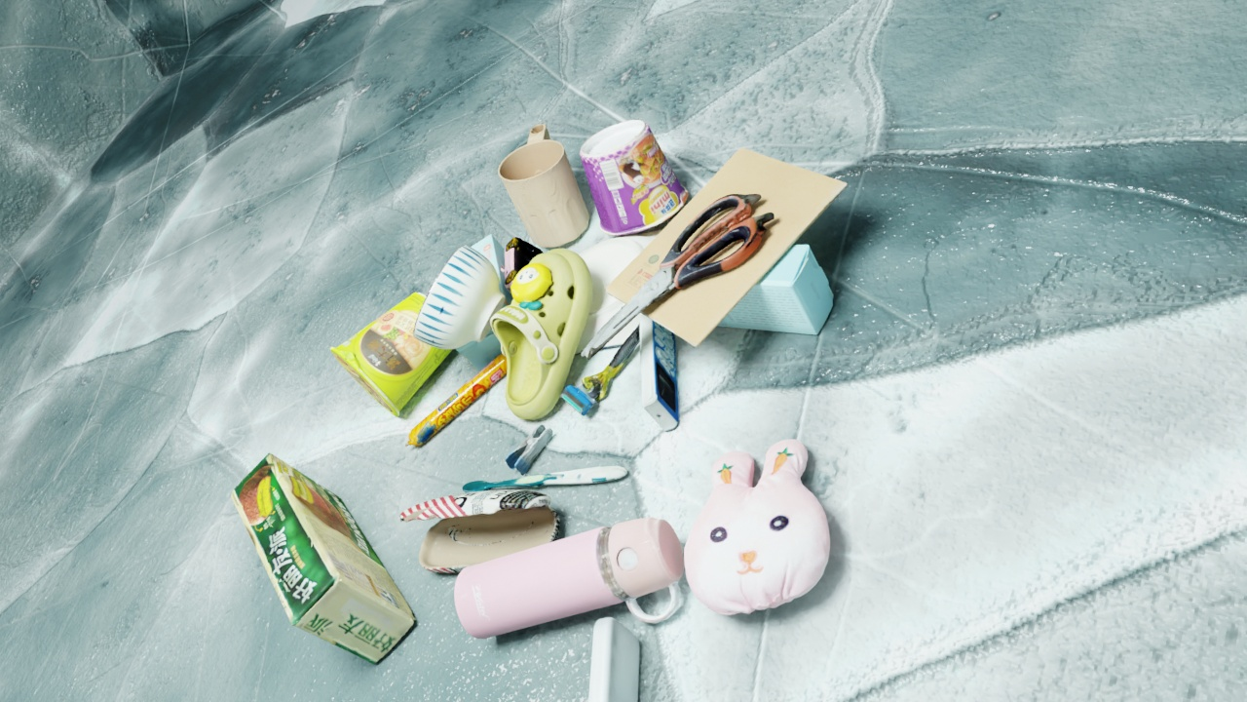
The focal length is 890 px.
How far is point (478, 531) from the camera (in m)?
0.824
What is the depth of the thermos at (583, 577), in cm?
77.0
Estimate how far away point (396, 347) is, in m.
1.014
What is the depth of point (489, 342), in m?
1.055
